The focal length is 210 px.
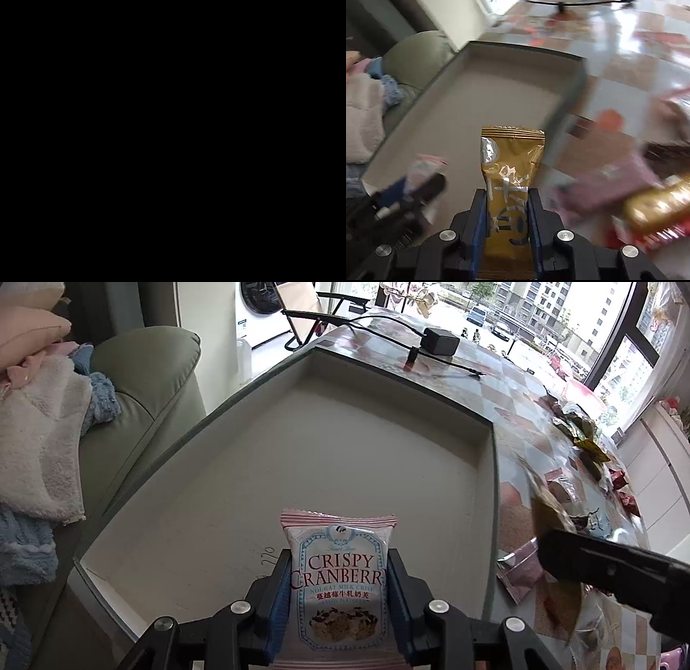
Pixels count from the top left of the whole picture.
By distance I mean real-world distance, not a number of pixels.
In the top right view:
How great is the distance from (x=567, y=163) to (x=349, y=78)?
0.76 metres

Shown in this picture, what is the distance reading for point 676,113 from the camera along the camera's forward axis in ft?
0.55

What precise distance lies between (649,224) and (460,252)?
130mm

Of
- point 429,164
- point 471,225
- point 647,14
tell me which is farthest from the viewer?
point 647,14

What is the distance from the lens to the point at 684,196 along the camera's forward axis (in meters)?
0.12

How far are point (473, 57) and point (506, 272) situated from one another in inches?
12.59

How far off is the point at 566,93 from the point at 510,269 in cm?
16.1

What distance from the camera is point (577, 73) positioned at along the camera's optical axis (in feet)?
0.67

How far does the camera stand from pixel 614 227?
0.16 meters

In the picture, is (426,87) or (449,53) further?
(449,53)

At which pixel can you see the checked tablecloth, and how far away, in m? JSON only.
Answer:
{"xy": [660, 49], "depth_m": 0.223}

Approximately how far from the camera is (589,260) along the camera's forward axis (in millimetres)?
63

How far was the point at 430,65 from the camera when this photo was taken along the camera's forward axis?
608 mm

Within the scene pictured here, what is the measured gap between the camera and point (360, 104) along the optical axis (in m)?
0.53

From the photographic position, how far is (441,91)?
1.025 feet

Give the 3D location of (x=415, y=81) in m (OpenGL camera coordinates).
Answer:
(-0.318, 0.184, -0.594)

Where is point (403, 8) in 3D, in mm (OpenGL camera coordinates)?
(-528, 622, -752)

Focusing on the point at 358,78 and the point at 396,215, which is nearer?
the point at 396,215
